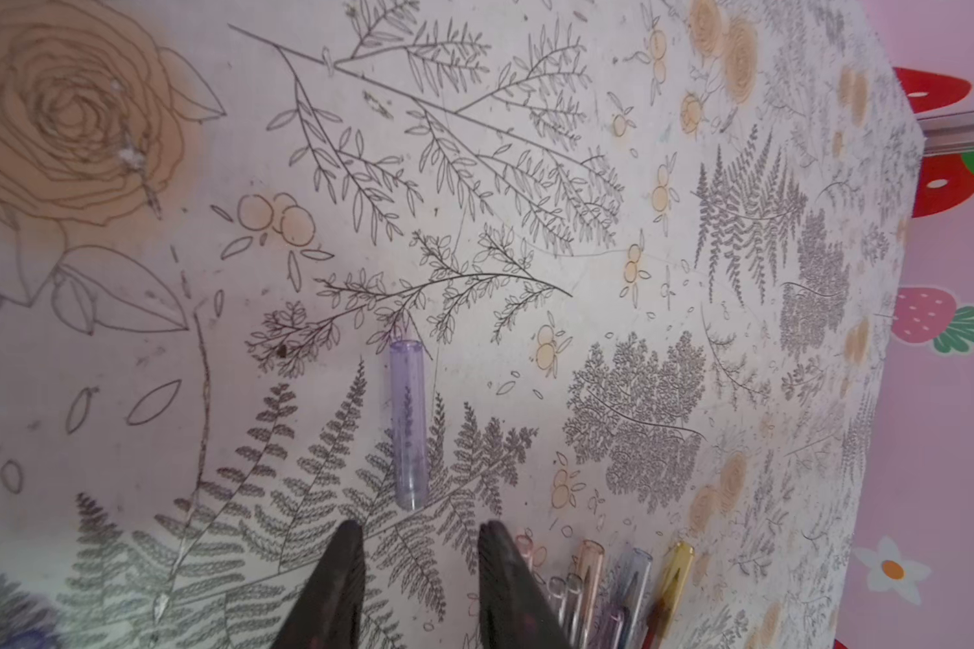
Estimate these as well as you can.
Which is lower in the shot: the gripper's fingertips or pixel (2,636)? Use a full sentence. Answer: Pixel (2,636) is lower in the shot.
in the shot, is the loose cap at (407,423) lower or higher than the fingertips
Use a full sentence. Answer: In the shot, the loose cap at (407,423) appears higher than the fingertips.
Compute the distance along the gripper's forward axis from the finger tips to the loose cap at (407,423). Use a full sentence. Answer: Only counting the approach direction, the loose cap at (407,423) is forward of the fingertip plane by 0.037 m.
